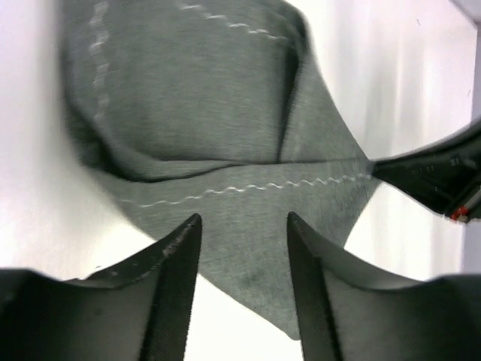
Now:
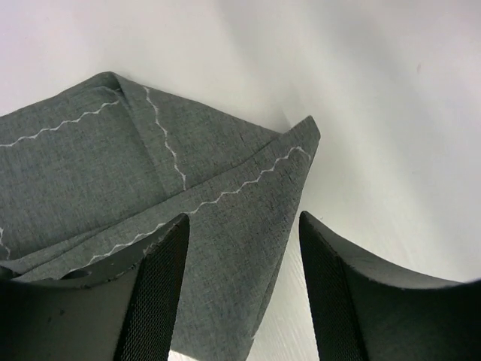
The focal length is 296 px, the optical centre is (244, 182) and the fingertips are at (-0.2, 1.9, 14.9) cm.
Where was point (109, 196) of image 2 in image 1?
[233, 130]
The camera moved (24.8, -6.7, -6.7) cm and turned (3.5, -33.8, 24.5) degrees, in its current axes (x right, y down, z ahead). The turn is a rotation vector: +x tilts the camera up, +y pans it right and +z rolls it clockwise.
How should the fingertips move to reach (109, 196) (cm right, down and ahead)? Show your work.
Same point in image 1: (233, 130)
Lens distortion: small
Corrected for the turn = (233, 130) rotated by (-3.5, 33.8, -24.5) degrees = (398, 112)
Shift in x = 398 - 109 = 289 px
Pixels from centre = 398 - 244 = 154 px
Depth = (focal length * move right - pixels from centre * move ahead) / shift = (296 * 24.8 - 154 * (-6.7)) / 289 = (7340.8 - (-1031.8)) / 289 = 8372.6 / 289 = 29.0 cm
Right of the camera ~ -13.4 cm
Down from the camera ~ 1.4 cm
From the fingertips = (right, down, depth) - fingertips = (-13.4, 1.4, 29.0) - (-0.2, 1.9, 14.9) = (-13.2, -0.5, 14.1) cm
Between the fingers? no
